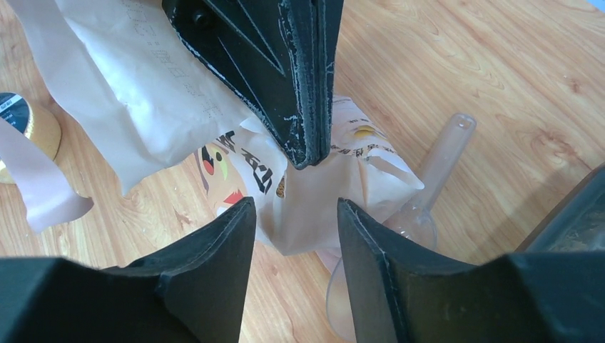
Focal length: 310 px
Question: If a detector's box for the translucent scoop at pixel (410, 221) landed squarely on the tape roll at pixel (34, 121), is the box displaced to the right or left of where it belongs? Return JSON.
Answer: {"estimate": "left"}

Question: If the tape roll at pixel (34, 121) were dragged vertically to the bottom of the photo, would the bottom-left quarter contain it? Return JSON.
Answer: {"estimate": "yes"}

